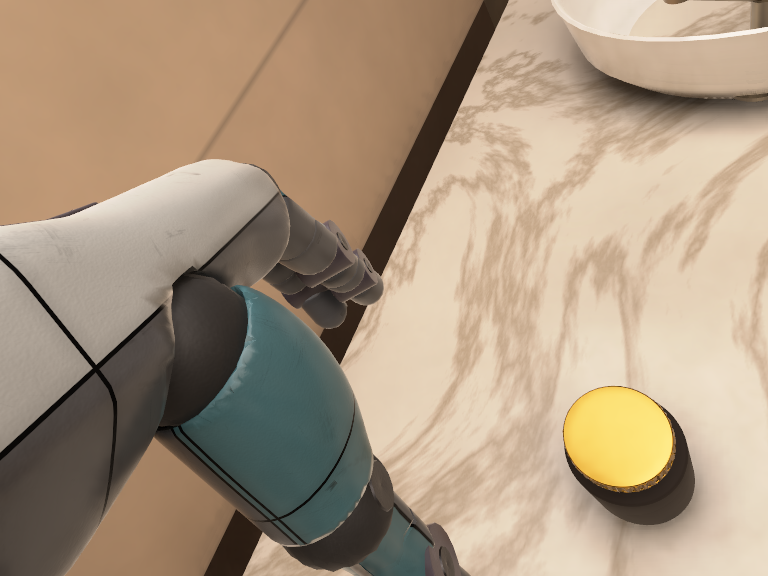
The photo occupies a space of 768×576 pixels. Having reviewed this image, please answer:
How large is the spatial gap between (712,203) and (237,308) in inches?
24.32

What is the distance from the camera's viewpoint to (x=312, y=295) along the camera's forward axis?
0.826ft

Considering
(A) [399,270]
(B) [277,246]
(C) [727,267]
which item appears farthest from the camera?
(A) [399,270]

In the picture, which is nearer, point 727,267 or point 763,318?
point 763,318

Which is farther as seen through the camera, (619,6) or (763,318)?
(619,6)

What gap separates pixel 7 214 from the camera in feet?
1.469

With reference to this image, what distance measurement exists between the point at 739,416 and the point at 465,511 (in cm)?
27.5

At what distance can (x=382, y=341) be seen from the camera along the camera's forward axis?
0.704 metres

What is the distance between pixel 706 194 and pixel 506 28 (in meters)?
0.535

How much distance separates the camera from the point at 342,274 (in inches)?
8.47

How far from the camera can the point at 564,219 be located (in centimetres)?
65.1

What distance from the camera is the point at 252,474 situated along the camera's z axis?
99 mm

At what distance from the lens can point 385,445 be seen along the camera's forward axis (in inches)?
24.36

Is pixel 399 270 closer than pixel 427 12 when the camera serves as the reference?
Yes

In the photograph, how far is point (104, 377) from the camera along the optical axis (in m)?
0.073

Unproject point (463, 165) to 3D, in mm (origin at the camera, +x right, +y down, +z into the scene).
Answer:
(127, -196, 800)

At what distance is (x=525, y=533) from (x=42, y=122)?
59.9 cm

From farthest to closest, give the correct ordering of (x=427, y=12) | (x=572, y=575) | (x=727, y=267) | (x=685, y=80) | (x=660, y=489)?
(x=427, y=12) → (x=685, y=80) → (x=727, y=267) → (x=572, y=575) → (x=660, y=489)

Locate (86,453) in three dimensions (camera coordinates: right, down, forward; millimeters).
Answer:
(-41, 23, 69)

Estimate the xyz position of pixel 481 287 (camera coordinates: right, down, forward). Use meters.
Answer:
(0.129, -0.001, 0.664)

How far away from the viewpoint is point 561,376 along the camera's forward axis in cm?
55.1

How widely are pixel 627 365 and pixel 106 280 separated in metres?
0.538

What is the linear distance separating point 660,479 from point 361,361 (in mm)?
418
